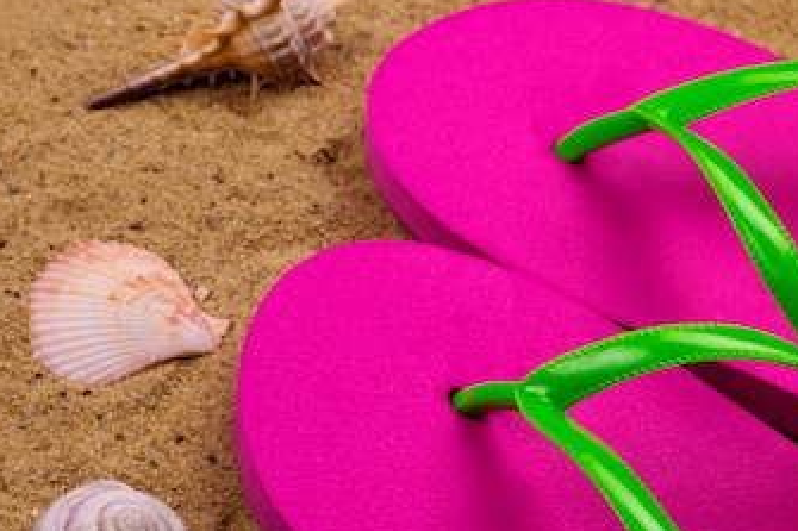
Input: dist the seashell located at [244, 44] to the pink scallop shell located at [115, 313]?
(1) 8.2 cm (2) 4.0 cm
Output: (1) 8.2 cm
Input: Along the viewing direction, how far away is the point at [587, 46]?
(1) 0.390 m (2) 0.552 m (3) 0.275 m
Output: (2) 0.552 m
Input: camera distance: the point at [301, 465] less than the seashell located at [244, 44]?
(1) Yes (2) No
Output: (1) Yes
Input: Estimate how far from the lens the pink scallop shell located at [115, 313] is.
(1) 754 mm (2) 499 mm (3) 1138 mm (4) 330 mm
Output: (2) 499 mm
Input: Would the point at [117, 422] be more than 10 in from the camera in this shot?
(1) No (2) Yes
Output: (2) Yes
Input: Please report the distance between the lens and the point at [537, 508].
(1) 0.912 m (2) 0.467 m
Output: (2) 0.467 m
